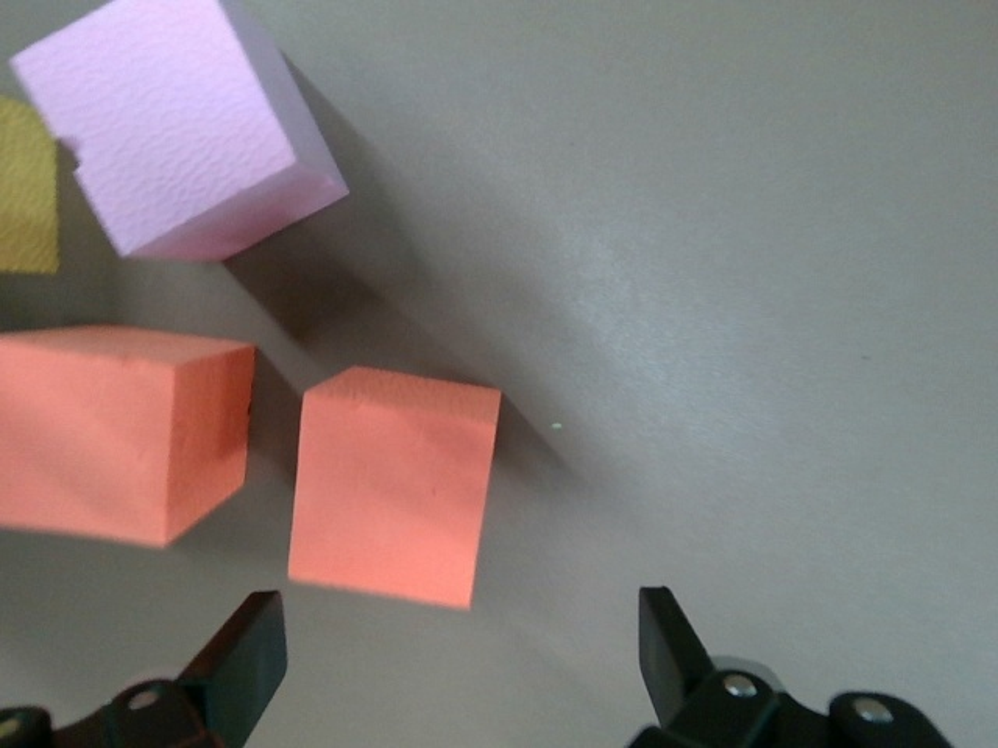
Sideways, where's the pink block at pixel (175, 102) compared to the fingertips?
Left 3.2in
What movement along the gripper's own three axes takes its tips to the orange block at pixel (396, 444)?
Left 0.9in; up 1.4in; forward 1.1in
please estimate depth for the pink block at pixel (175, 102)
Approximately 6.6in
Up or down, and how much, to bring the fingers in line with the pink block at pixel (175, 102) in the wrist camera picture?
Up 5.3in
